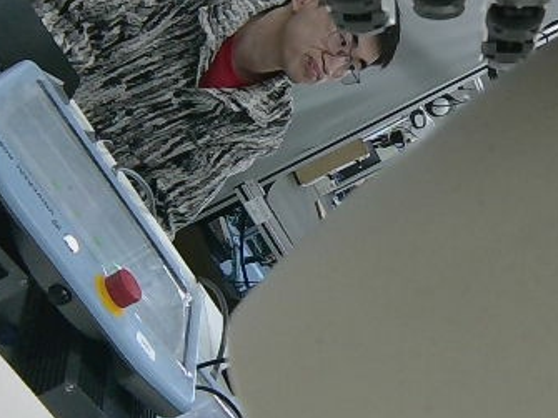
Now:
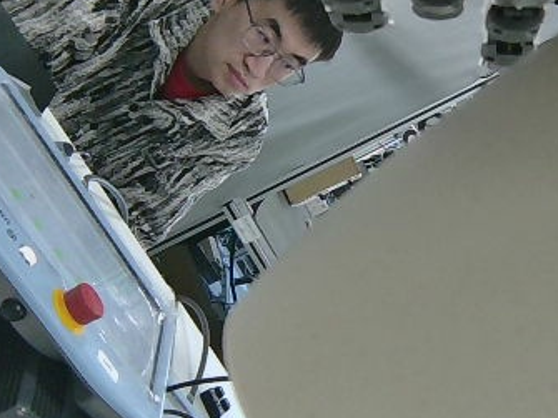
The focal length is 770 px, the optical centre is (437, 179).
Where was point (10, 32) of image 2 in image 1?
[37, 28]
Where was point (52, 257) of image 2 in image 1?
[92, 244]
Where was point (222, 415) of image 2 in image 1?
hidden
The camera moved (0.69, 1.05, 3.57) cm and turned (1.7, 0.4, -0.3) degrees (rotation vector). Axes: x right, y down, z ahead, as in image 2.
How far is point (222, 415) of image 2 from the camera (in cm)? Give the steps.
In image 1: hidden, so can't triangulate
Estimated depth ≈ 105.7 cm
